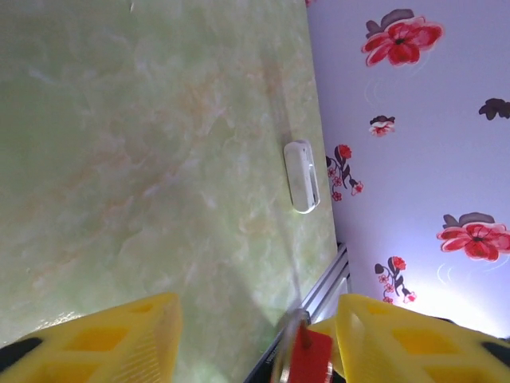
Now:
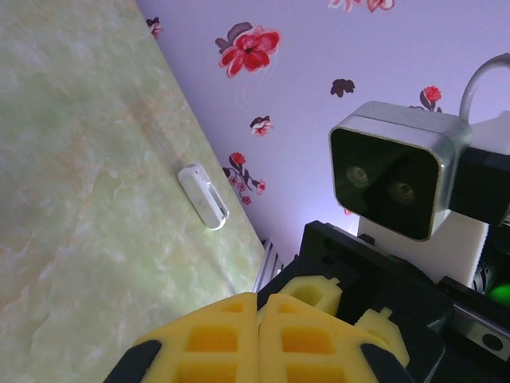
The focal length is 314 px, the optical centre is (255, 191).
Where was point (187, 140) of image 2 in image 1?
[303, 116]
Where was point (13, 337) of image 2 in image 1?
[110, 236]
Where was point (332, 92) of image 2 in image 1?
[481, 112]
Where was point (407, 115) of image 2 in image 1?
moved
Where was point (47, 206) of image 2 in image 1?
[169, 131]
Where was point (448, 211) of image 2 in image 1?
moved
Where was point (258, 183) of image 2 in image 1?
[356, 184]
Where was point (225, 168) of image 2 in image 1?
[327, 157]
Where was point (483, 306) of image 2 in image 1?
moved
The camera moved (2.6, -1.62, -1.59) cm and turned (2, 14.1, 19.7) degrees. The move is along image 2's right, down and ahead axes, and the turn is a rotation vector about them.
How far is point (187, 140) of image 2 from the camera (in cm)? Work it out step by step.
In image 1: (303, 116)
Lens distortion: small
With the camera's turn undone = (303, 116) rotated by (-2, -14.1, -19.7) degrees = (201, 129)
Disparity in x = 201 − 187 = 14 px
Pixels from centre = 201 − 255 = -54 px
Depth = (focal length × move right − pixels from centre × move ahead) / disparity = (314 × 2.6 − (-54) × (-1.59)) / 14 = (816.4 − 85.86) / 14 = 730.54 / 14 = 52.2 cm
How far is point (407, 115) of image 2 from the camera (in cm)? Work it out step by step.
In image 1: it moved, so can't triangulate
Depth by eye ≈ 10.9 cm
